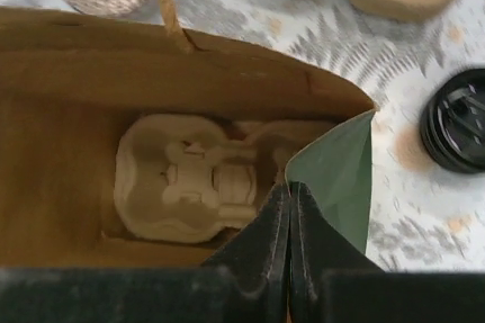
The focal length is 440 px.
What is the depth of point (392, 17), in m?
0.410
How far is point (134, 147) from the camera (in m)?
0.304
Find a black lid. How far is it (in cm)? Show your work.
Position in the image: (483, 117)
Edge pixels: (482, 69), (482, 171)
Apparent size = 171 - 69 = 102 px
Real size ~ 8.5 cm
Distance = focal length * real size / apparent size = 440 * 8.5 / 102 = 36.7 cm
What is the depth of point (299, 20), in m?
0.467
